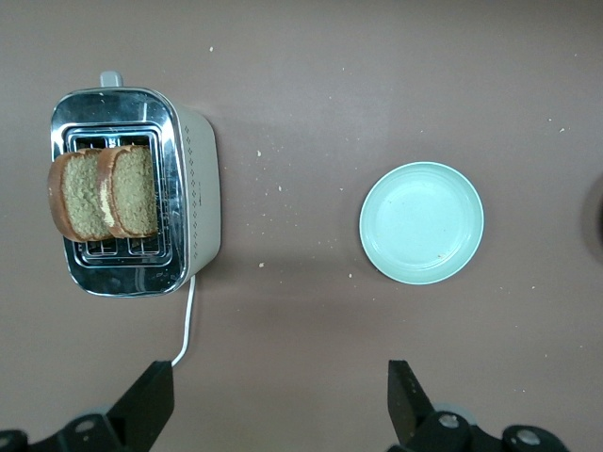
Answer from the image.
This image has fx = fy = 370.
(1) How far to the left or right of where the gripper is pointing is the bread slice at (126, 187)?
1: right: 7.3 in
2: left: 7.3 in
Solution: 2
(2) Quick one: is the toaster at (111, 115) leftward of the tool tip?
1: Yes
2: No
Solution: 1
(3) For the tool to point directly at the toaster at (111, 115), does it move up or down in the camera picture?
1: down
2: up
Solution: 2
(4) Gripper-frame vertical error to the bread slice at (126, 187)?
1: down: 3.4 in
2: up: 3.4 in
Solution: 2
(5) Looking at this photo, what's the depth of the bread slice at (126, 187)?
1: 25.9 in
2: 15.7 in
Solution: 2
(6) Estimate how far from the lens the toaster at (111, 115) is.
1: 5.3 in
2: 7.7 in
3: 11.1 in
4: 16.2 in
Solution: 4
